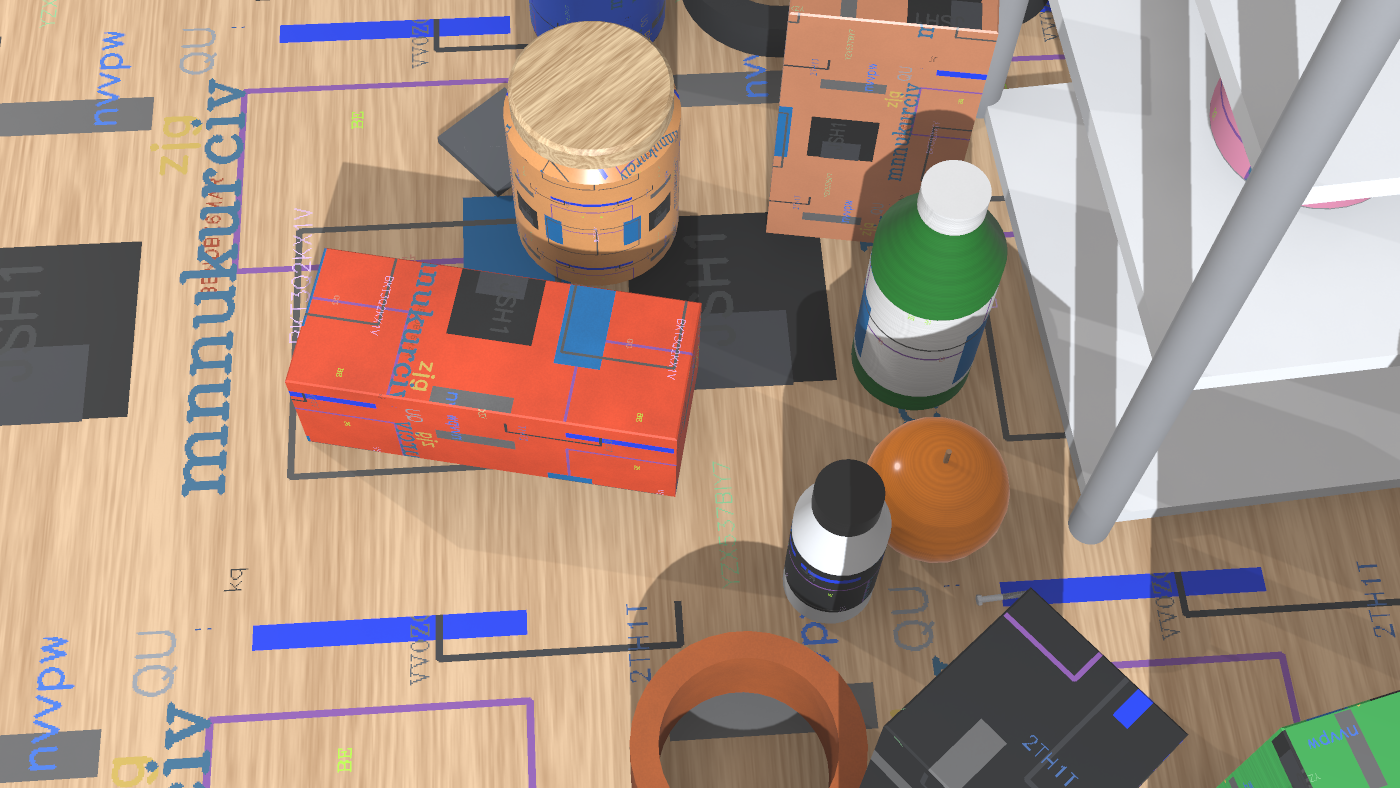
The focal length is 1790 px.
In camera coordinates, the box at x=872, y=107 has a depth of 82.0 centimeters.
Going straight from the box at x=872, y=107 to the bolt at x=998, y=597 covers 23.4 centimeters.
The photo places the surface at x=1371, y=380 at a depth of 88.0 centimeters.
